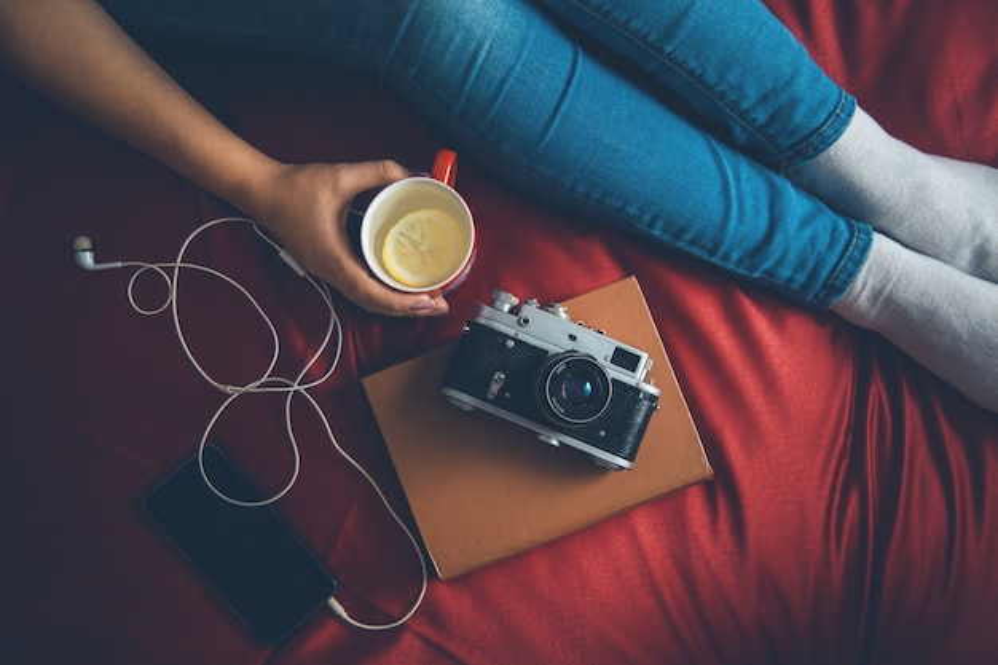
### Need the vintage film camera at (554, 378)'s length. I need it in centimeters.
Roughly 13.7 cm at its longest.

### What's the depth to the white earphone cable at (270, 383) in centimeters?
71.8 cm from the camera.

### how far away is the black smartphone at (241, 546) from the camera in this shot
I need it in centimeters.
71.1 cm.

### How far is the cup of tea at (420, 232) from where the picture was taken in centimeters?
That's 66.7 cm.

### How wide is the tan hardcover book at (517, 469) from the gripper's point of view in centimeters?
Approximately 15.2 cm.

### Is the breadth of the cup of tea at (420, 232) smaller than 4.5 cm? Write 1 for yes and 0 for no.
0

